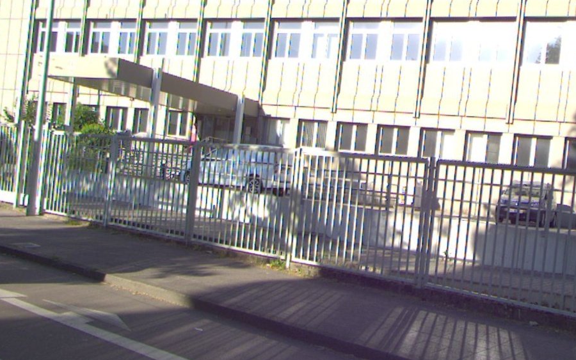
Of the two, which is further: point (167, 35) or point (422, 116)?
point (167, 35)

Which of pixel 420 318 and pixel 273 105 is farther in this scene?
pixel 273 105

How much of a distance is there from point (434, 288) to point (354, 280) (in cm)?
138

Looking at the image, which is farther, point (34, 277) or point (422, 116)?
point (422, 116)

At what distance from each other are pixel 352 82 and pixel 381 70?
1.72 m

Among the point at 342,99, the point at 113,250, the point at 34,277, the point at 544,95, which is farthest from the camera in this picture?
the point at 342,99

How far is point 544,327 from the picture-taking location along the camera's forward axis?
7.48 metres

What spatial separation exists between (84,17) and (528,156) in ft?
95.6

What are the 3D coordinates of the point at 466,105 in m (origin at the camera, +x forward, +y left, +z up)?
(29.48, -8.56, 3.44)

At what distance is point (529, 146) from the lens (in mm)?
32461

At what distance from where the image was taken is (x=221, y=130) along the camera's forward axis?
40.7 metres

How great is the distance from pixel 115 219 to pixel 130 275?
4761 mm

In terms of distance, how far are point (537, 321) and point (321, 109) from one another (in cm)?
2680

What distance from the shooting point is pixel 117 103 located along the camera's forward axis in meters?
41.7

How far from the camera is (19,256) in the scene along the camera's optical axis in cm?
1062

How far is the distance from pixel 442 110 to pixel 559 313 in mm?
23450

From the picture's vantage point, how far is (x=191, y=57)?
3922 centimetres

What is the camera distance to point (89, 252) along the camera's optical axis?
11.0 m

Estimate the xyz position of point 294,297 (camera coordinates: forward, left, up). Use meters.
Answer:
(8.50, -0.11, -1.50)

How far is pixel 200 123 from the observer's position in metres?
37.6

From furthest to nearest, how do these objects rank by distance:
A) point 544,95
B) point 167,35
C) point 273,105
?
point 167,35 → point 273,105 → point 544,95

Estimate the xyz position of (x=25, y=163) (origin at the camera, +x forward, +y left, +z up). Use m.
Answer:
(16.47, 6.13, 0.36)

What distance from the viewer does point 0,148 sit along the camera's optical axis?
1732cm
